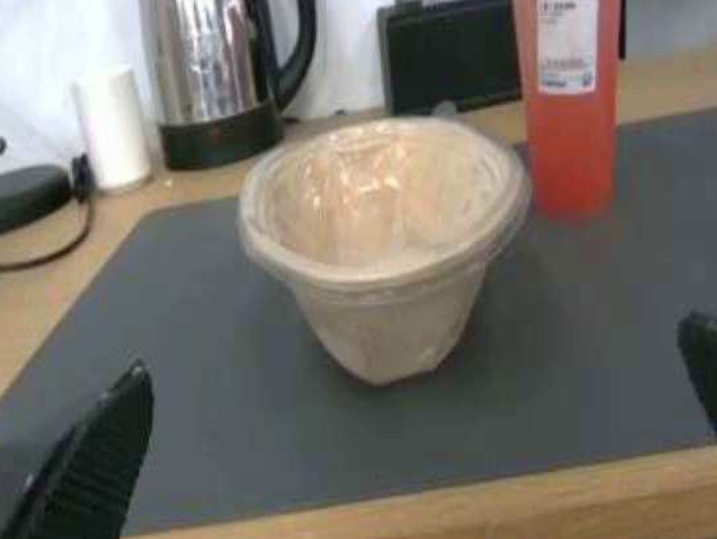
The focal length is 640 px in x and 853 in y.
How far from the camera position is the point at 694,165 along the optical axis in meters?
0.505

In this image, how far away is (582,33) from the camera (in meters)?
0.415

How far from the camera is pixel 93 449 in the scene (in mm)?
95

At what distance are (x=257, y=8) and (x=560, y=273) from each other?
49.3cm

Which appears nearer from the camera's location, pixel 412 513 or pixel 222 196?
pixel 412 513

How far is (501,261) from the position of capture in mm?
421

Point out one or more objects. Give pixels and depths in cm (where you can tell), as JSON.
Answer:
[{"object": "cup", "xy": [569, 33], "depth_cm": 41.6}, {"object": "bowl", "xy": [380, 244]}]

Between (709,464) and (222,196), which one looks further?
(222,196)

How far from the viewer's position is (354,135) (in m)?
0.445

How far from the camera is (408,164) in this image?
428 millimetres

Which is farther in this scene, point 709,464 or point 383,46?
point 383,46

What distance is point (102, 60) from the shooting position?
880mm

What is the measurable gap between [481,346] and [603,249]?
0.119m

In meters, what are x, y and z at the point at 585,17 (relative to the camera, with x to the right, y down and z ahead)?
(0.144, -0.119, 0.412)

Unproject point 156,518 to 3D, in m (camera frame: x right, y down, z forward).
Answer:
(-0.087, 0.081, 0.276)

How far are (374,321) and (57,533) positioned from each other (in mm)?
208

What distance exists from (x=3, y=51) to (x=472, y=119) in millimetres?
632

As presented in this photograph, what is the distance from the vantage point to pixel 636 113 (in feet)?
2.130
